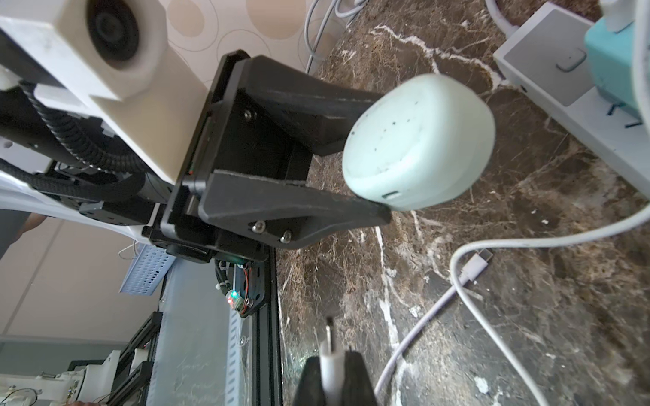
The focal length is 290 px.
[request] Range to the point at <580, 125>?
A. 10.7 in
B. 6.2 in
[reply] B
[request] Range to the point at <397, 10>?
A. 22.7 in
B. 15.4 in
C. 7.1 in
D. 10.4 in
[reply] B
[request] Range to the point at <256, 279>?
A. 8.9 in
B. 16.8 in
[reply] B
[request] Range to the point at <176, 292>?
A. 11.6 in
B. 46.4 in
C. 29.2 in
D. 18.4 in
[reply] C
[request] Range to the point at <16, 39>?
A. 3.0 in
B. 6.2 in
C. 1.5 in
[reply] A
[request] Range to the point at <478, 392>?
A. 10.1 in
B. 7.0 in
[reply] B
